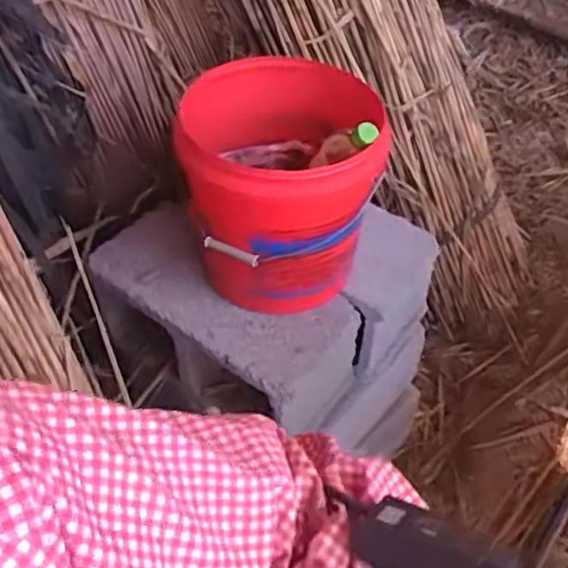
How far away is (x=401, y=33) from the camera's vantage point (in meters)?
1.225

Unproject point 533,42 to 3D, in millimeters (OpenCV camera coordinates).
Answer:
(957, -928, 2485)

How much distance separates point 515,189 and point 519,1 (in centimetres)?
100.3

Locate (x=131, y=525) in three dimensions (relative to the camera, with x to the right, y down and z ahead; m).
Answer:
(-0.062, 0.099, 0.291)

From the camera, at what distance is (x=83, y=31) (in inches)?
45.16

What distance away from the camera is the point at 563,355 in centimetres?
160.3

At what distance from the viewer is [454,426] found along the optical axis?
1534 mm

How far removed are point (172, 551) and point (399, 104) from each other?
3.464ft

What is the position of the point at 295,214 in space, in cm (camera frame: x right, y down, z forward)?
(1.5, -8.6, 82.8)

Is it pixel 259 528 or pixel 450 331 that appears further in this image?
pixel 450 331

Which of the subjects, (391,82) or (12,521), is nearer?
(12,521)

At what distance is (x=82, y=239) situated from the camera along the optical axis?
1.160 metres

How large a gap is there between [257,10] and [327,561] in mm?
1077

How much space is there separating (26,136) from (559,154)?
1.634m

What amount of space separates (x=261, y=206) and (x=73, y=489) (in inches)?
22.89

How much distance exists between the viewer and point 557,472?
56.70 inches

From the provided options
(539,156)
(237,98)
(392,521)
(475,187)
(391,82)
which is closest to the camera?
(392,521)

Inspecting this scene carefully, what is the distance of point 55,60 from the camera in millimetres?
1079

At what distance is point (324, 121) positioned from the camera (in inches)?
37.61

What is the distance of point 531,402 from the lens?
1538mm

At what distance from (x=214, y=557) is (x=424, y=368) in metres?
1.362

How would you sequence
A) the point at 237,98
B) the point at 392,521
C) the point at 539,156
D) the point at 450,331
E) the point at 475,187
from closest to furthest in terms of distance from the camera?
the point at 392,521, the point at 237,98, the point at 475,187, the point at 450,331, the point at 539,156

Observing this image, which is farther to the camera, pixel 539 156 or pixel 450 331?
pixel 539 156
